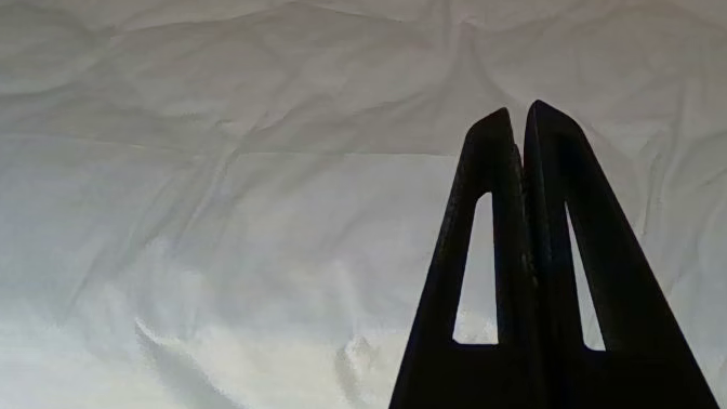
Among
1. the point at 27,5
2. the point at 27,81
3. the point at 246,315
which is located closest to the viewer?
the point at 246,315

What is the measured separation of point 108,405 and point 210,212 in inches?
5.15

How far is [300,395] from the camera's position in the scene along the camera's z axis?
1.408 feet

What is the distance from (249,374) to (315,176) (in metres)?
0.13

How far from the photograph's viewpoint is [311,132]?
0.51 m

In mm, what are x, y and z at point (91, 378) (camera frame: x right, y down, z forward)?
(-163, 105, 459)

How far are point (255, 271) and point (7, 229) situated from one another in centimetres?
17.4

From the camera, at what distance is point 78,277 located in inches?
18.47

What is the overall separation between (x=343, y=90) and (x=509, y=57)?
13.5 centimetres

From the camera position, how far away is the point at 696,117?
1.576 ft

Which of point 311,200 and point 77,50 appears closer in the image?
point 311,200

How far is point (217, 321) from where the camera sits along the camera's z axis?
0.44 metres

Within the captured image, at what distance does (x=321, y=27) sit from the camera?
1.999 ft

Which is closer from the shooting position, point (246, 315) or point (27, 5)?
point (246, 315)

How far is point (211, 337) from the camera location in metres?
0.44

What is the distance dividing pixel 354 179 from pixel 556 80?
17.9cm

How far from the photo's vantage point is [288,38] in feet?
1.97

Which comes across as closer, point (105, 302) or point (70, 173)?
point (105, 302)

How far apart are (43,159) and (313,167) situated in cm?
19.6

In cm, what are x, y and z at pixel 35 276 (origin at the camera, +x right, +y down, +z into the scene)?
(-20.4, 4.5, 47.5)

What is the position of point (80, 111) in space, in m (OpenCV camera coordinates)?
(-0.212, -0.071, 0.560)

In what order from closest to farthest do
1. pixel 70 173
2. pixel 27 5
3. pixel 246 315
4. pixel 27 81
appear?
pixel 246 315 < pixel 70 173 < pixel 27 81 < pixel 27 5

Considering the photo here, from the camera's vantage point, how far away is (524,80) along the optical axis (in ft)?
1.73
